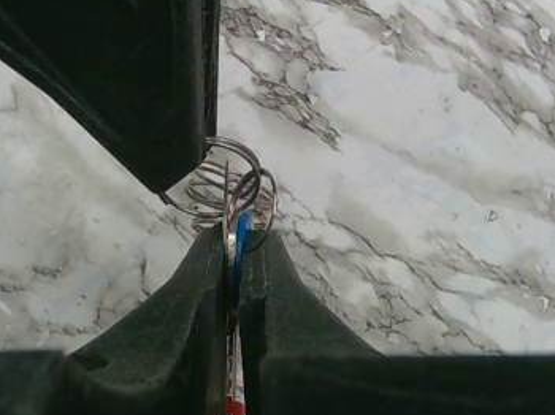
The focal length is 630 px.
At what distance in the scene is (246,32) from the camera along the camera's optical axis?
15.74 inches

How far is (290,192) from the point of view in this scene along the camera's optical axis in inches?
14.56

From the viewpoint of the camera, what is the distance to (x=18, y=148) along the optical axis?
35.2 cm

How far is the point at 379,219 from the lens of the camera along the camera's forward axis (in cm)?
37.3

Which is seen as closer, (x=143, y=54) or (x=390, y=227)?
(x=143, y=54)

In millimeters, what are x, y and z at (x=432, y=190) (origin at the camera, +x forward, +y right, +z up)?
(384, 95, 11)

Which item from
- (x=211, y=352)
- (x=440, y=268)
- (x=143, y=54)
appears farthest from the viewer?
(x=440, y=268)

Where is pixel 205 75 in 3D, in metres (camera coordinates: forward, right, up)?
(0.120, -0.014, 0.026)

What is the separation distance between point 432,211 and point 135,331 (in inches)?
12.39

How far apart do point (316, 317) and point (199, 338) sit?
1.8 centimetres

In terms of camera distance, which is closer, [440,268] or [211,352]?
[211,352]

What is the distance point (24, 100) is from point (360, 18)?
0.732 ft

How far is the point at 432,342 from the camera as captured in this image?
1.164 feet

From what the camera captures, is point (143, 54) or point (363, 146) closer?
point (143, 54)

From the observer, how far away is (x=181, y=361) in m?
0.07

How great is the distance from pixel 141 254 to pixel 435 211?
0.574 ft

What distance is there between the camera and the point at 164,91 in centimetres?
11.3

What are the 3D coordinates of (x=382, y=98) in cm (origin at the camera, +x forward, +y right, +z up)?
(40.0, 6.8, 7.0)

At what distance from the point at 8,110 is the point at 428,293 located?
0.27m

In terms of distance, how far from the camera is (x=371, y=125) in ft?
1.29

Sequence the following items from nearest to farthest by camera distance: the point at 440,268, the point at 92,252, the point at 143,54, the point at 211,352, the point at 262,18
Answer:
1. the point at 211,352
2. the point at 143,54
3. the point at 92,252
4. the point at 440,268
5. the point at 262,18

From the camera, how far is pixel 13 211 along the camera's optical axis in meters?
0.34

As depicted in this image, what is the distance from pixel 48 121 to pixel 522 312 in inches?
11.73
